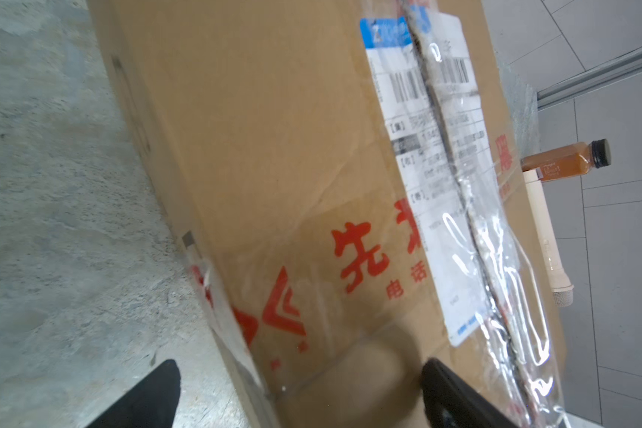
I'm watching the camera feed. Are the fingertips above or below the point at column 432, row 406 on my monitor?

above

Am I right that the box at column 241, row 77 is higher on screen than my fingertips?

yes

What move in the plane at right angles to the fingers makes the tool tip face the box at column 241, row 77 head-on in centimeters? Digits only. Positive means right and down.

(-1.6, -9.2)

